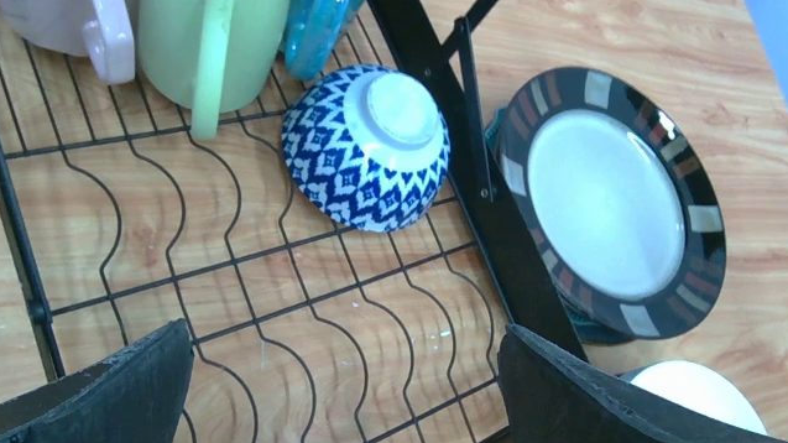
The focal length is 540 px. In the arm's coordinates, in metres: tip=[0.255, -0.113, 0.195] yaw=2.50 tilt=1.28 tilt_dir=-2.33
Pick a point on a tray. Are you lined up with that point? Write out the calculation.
Tray: pixel (342, 379)
Going straight down, the gripper lands at: (231, 409)
Offset right in the image ≈ 0.068 m
Offset up in the image ≈ 0.022 m
Image right, in the arm's axes = (cos(yaw), sin(yaw)) = (cos(2.50), sin(2.50)) = (-0.801, 0.598)
Image up, in the arm's axes = (-sin(yaw), cos(yaw)) = (-0.598, -0.801)
Move = offset right · image right + offset up · image up = 0.068 · (-0.801, 0.598) + 0.022 · (-0.598, -0.801) = (-0.068, 0.023) m
Goal = tip + move = (0.255, -0.113) + (-0.068, 0.023) = (0.187, -0.090) m
Distance to move = √((-0.068)² + 0.023²) = 0.072 m
Lined up (within 0.02 m)? 0.072 ≥ 0.02, so no
